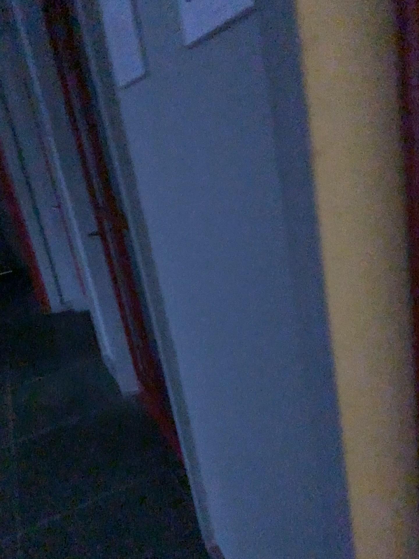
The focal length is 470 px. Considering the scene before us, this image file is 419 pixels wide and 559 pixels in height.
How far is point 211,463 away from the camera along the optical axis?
4.37 ft

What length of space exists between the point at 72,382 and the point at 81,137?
1636mm

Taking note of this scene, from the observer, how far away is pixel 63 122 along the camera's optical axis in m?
2.23

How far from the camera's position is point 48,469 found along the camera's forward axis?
2.18m

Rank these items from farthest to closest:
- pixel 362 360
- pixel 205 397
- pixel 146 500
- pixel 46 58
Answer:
pixel 46 58
pixel 146 500
pixel 205 397
pixel 362 360

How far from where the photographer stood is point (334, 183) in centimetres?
47

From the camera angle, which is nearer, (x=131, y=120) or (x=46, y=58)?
(x=131, y=120)

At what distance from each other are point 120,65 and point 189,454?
115 centimetres

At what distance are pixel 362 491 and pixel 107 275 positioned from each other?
1.99 m

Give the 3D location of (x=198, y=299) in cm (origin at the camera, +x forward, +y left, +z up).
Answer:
(102, 2, -6)

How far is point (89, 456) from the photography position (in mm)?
2223

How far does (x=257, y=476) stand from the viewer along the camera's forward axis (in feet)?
3.23

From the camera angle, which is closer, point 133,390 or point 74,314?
point 133,390

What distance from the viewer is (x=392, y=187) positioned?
0.48 m

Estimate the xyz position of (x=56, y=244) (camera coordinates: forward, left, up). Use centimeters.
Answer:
(418, 136, 26)

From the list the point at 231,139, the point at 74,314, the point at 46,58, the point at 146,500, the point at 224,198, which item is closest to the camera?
the point at 231,139

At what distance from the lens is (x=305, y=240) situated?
500mm

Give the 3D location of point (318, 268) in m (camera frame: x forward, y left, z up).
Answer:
(0.50, -0.12, 0.01)

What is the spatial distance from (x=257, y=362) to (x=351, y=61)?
0.52m

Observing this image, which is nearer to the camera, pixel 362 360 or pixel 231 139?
pixel 362 360

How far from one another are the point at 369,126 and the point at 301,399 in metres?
0.40

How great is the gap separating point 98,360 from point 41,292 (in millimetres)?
1520

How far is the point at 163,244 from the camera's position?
1.14 m
